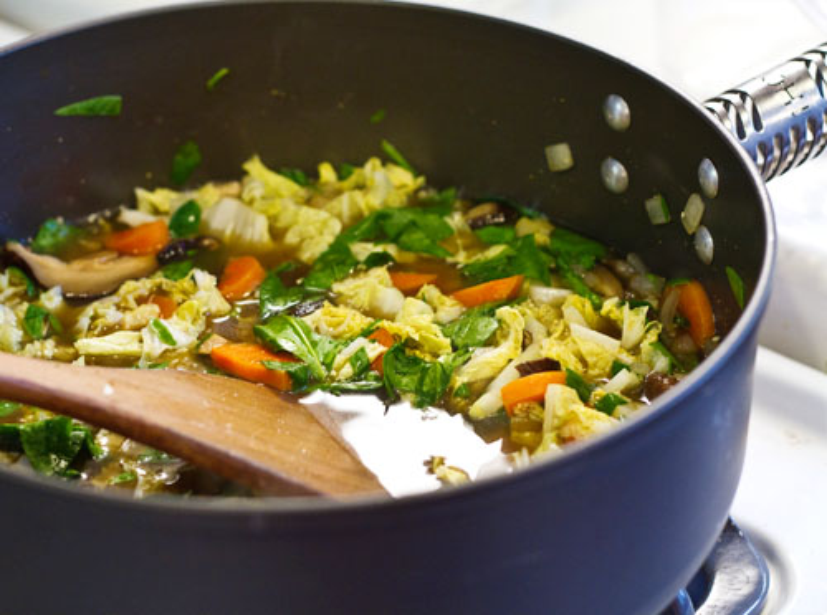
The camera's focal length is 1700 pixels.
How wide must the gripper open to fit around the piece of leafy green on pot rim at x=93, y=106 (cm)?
Somewhere near 0.7 cm.
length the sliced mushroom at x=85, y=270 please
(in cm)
I'd say 5.4 cm.
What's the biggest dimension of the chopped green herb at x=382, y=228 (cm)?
It's about 5.7 cm long.
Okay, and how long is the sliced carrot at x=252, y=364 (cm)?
2.7 cm, roughly.
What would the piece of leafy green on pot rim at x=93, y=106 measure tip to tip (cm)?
Roughly 2.5 cm.
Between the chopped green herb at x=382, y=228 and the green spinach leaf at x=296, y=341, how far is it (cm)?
Around 8.3 cm, point to point.
